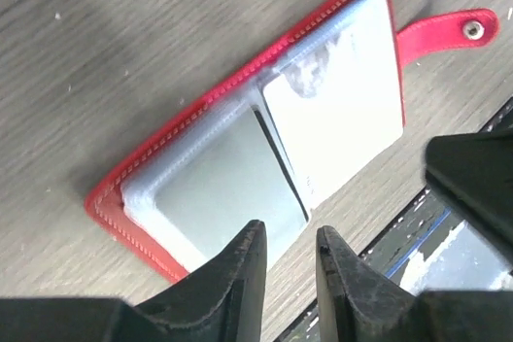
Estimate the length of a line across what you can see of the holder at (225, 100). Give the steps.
Physical size ≈ 15.6 cm
Opposite edges: (147, 262), (393, 16)
Apparent size = √((393 - 147)² + (262 - 16)²) = 348 px
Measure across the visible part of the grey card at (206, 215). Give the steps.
Physical size ≈ 6.0 cm
Opposite edges: (167, 249), (278, 154)
Apparent size = √((278 - 167)² + (249 - 154)²) = 146 px
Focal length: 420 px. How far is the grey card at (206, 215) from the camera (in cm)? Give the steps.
Distance = focal length · physical size / apparent size = 420 · 6.0 / 146 = 17.3 cm
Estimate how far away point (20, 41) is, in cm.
11.3
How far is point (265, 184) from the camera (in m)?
0.183
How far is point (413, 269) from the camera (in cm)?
40.8
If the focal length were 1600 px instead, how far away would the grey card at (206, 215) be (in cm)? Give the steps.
Distance = focal length · physical size / apparent size = 1600 · 6.0 / 146 = 65.8 cm
